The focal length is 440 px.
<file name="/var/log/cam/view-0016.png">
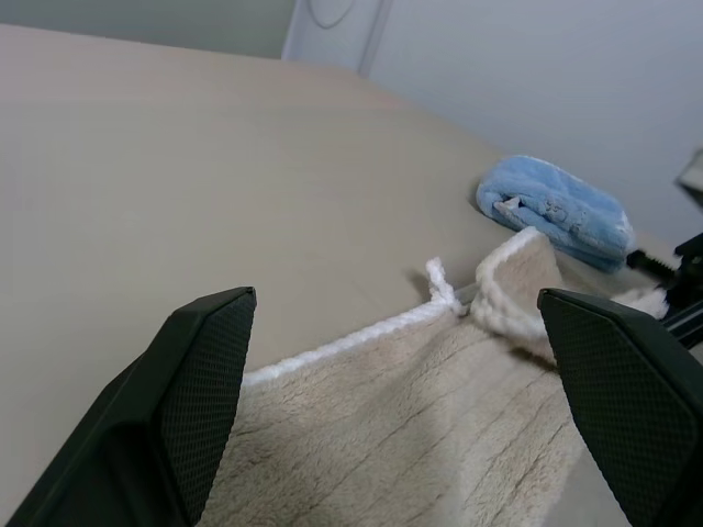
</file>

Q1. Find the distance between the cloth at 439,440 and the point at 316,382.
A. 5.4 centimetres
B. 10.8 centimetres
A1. A. 5.4 centimetres

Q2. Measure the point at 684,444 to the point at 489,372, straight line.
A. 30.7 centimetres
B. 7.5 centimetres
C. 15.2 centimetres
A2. C. 15.2 centimetres

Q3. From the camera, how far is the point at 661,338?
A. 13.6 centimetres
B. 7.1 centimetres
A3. B. 7.1 centimetres

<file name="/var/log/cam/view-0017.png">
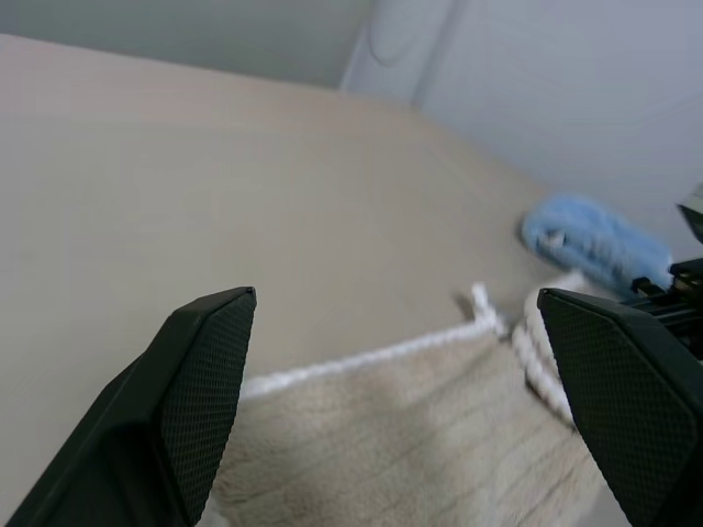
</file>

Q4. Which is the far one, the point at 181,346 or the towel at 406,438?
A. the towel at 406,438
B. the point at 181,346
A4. A. the towel at 406,438

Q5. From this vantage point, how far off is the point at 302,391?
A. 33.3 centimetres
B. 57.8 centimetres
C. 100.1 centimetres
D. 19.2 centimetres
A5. D. 19.2 centimetres

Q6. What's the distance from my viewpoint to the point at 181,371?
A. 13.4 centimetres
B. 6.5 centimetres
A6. B. 6.5 centimetres

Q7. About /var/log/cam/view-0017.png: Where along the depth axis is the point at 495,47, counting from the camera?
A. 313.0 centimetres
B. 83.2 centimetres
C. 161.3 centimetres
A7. B. 83.2 centimetres

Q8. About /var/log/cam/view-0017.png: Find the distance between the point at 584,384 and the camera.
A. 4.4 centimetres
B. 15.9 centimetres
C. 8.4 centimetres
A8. C. 8.4 centimetres

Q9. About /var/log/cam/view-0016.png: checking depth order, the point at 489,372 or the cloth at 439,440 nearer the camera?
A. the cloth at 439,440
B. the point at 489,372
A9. A. the cloth at 439,440

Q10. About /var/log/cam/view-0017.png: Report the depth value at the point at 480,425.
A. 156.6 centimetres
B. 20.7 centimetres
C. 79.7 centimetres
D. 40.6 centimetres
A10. B. 20.7 centimetres

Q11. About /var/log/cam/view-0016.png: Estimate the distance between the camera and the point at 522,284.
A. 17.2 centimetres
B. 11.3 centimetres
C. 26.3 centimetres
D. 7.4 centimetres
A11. C. 26.3 centimetres

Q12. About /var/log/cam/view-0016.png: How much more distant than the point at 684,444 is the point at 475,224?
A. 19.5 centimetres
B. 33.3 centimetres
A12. B. 33.3 centimetres

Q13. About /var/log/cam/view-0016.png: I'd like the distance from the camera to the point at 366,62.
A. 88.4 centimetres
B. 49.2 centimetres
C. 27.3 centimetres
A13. A. 88.4 centimetres

